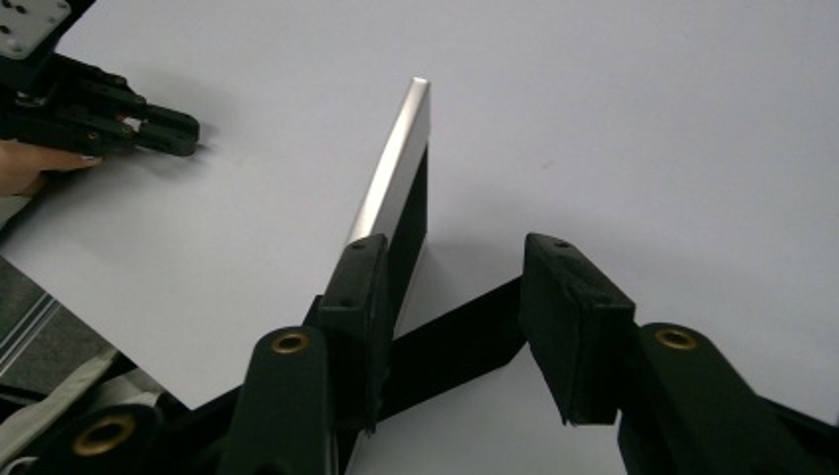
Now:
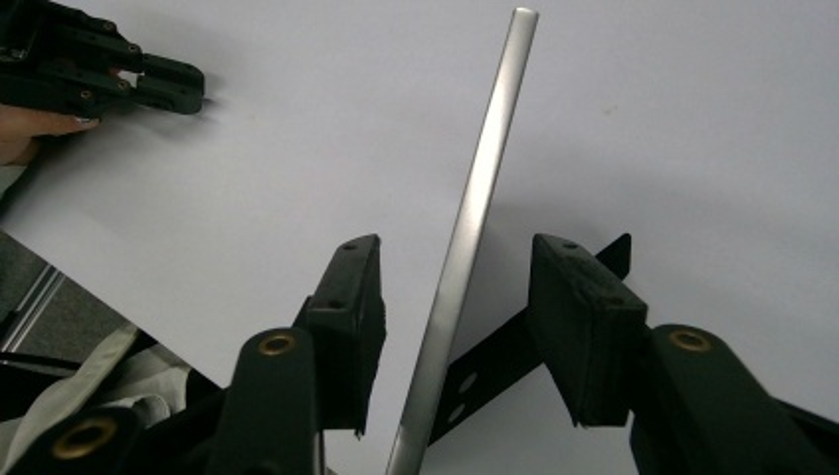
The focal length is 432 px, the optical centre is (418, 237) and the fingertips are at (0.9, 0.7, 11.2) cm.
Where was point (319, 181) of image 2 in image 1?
[295, 217]
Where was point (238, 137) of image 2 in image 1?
[226, 178]
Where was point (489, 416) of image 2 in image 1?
[425, 416]
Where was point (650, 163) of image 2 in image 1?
[581, 210]
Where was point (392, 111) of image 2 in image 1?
[362, 160]
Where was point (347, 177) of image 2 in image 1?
[320, 214]
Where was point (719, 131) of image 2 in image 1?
[640, 186]
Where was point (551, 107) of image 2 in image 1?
[497, 160]
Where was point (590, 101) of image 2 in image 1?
[530, 157]
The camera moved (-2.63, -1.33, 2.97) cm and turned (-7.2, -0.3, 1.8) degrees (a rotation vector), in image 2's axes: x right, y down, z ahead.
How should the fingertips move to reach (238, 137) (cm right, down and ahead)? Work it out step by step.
In image 1: (226, 178)
Lens distortion: small
Corrected for the turn = (226, 178) rotated by (7.2, 0.3, -1.8) degrees = (221, 128)
Shift in x = 221 − 238 = -17 px
Pixels from centre = 221 − 418 = -197 px
Depth = (focal length × move right − pixels from centre × move ahead) ÷ shift = (432 × (-2.63) − (-197) × 2.97) ÷ (-17) = (-1136.16 − (-585.09)) ÷ (-17) = -551.07 ÷ (-17) = 32.4 cm
Right of the camera = (x − centre x) × depth ÷ focal length = (238 − 418) × 32.4 ÷ 432 = -13.5 cm
Down from the camera = (y − centre y) × depth ÷ focal length = (137 − 237) × 32.4 ÷ 432 = -7.5 cm
From the fingertips = (right, down, depth) − fingertips = (-13.5, -7.5, 32.4) − (0.9, 0.7, 11.2) = (-14.4, -8.2, 21.2) cm
Would the fingertips close on that exact spot? no
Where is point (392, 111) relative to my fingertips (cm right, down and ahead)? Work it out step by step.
In image 1: (362, 160)
Lens distortion: small
Corrected for the turn = (362, 160) rotated by (7.2, 0.3, -1.8) degrees = (359, 104)
Shift in x = 359 − 392 = -33 px
Pixels from centre = 359 − 418 = -59 px
Depth = (focal length × move right − pixels from centre × move ahead) ÷ shift = (432 × (-2.63) − (-59) × 2.97) ÷ (-33) = (-1136.16 − (-175.23)) ÷ (-33) = -960.93 ÷ (-33) = 29.1 cm
Right of the camera = (x − centre x) × depth ÷ focal length = (392 − 418) × 29.1 ÷ 432 = -1.8 cm
Down from the camera = (y − centre y) × depth ÷ focal length = (111 − 237) × 29.1 ÷ 432 = -8.5 cm
From the fingertips = (right, down, depth) − fingertips = (-1.8, -8.5, 29.1) − (0.9, 0.7, 11.2) = (-2.7, -9.2, 17.9) cm
Would the fingertips close on that exact spot? no
